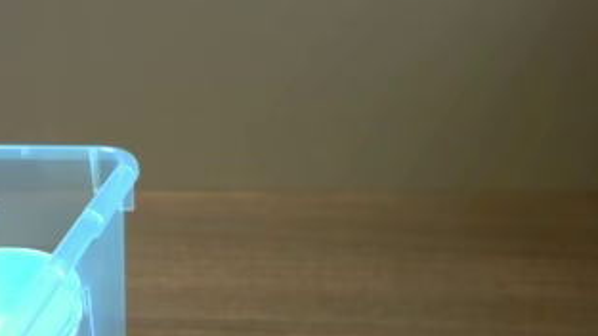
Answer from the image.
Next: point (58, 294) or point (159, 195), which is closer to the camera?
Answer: point (58, 294)
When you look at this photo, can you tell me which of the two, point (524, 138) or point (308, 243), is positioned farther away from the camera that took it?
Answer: point (524, 138)
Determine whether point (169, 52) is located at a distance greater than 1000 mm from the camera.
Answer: nope
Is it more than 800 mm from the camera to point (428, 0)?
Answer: nope
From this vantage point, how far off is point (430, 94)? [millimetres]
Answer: about 610 mm
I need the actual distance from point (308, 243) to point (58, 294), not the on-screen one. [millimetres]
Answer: about 325 mm
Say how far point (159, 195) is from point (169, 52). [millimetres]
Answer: about 142 mm
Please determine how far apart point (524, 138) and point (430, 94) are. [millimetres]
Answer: about 108 mm
